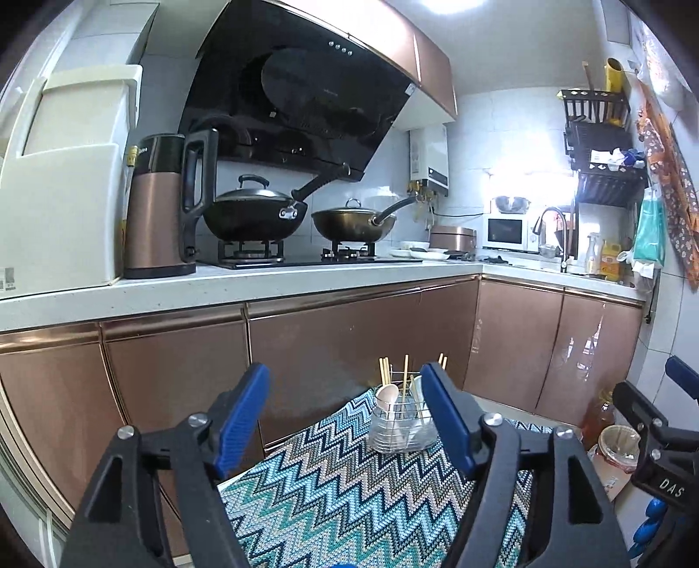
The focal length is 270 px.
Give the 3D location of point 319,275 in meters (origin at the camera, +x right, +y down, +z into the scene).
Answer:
(-0.053, -0.038, 0.539)

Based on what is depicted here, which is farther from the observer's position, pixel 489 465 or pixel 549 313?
pixel 549 313

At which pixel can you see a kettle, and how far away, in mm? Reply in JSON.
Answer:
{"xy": [160, 206], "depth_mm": 358}

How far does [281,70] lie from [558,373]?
1657 millimetres

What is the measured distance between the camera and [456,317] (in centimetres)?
108.6

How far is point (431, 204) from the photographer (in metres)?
1.861

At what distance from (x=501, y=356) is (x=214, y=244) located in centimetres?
140.7

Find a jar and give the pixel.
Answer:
(618, 446)

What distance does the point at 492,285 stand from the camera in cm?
119.3

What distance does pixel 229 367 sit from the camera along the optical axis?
0.437 metres

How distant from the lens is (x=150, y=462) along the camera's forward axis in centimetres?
6.2

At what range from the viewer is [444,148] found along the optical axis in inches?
64.89

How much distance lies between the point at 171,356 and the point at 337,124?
3.117 feet

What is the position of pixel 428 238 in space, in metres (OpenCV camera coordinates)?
(0.610, -0.408, 1.881)

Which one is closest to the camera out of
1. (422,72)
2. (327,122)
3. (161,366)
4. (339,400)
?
(161,366)

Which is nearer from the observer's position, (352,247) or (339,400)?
(339,400)

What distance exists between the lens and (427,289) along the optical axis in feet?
2.847

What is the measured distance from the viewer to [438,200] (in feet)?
6.176

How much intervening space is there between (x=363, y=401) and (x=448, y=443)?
61.3cm

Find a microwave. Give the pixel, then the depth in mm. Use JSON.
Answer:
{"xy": [505, 232], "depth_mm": 1547}
